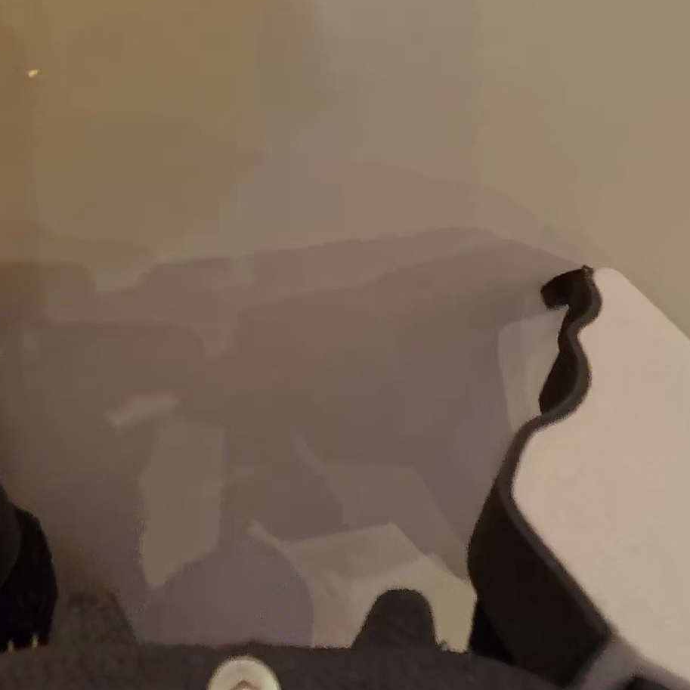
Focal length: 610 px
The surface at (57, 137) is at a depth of 0.12 metres.
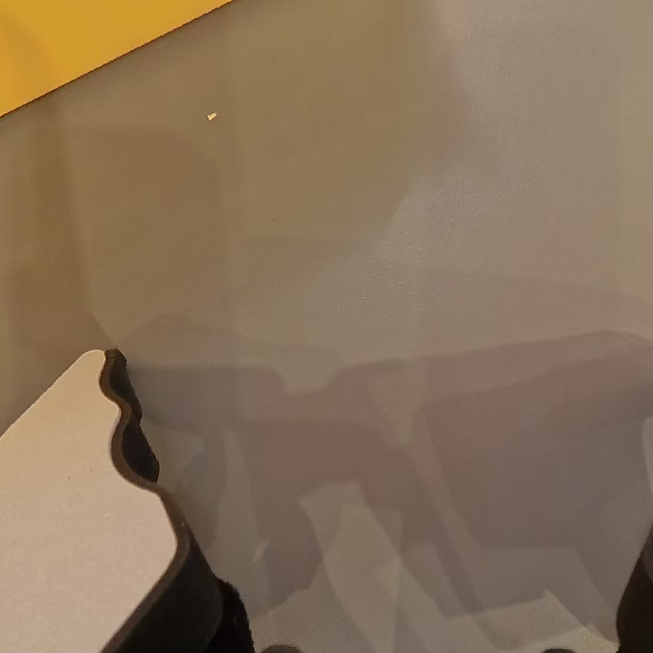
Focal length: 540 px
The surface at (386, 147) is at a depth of 0.15 metres.
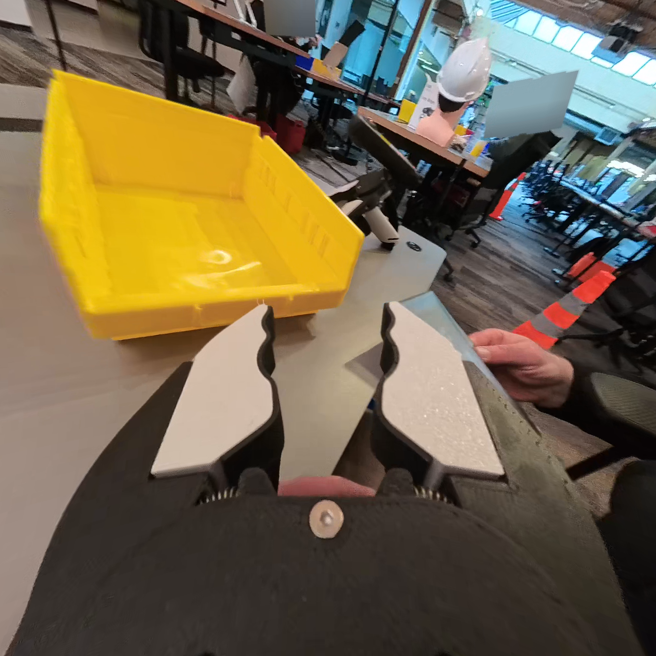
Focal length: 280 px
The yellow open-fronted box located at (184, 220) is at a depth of 0.35 metres.
